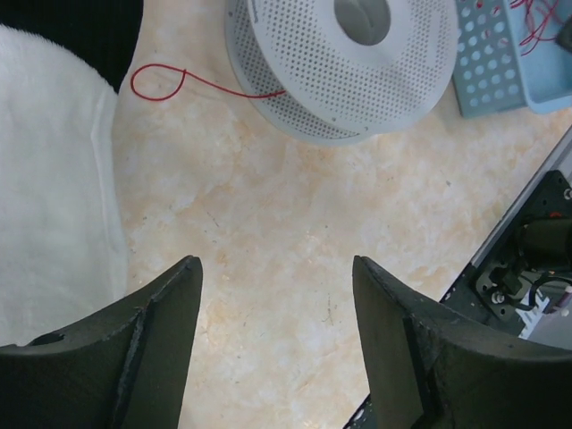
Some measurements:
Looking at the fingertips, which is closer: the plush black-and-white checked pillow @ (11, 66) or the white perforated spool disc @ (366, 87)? the plush black-and-white checked pillow
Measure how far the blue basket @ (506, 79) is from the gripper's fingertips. 13.7 inches
